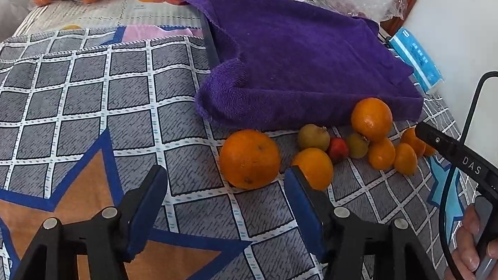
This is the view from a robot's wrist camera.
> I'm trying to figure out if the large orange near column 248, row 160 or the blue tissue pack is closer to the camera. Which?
the large orange
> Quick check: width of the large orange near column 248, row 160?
1.6 inches
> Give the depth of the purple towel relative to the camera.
9.8 inches
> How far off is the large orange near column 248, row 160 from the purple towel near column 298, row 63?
6.4 inches
